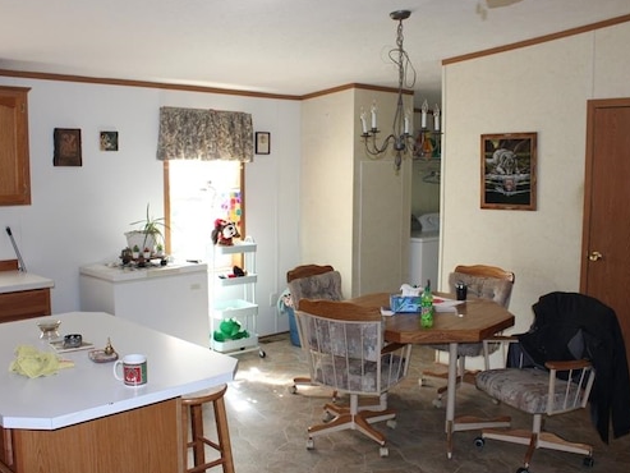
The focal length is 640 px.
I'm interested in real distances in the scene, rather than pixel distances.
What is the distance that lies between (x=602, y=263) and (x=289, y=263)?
3.16m

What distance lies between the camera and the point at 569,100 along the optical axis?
417cm

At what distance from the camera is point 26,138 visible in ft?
14.5

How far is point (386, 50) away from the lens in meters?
4.32

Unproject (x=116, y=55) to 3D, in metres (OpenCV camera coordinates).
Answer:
(-1.34, -1.22, 4.34)

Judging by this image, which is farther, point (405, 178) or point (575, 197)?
point (405, 178)

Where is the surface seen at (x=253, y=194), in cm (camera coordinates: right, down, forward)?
(-59, -40, 613)

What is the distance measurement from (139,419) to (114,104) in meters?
3.65

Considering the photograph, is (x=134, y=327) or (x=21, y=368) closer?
(x=21, y=368)

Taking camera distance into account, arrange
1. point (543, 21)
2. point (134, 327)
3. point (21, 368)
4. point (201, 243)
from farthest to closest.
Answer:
point (201, 243) > point (543, 21) > point (134, 327) > point (21, 368)

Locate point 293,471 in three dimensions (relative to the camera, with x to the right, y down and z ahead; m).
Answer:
(-0.12, 1.26, 3.42)

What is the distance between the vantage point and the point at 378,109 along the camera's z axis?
5869mm

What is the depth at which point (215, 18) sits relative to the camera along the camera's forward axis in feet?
11.3

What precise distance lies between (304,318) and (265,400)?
3.56 ft

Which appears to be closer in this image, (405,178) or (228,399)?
(228,399)

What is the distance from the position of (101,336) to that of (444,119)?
10.5 ft

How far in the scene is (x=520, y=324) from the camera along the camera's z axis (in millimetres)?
4588

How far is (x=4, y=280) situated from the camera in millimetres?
4305

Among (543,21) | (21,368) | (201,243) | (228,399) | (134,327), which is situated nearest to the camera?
(21,368)

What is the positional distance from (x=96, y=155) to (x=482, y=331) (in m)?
3.40

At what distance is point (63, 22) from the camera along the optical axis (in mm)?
3448

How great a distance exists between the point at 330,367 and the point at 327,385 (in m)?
0.10

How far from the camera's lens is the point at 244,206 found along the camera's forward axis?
607 cm
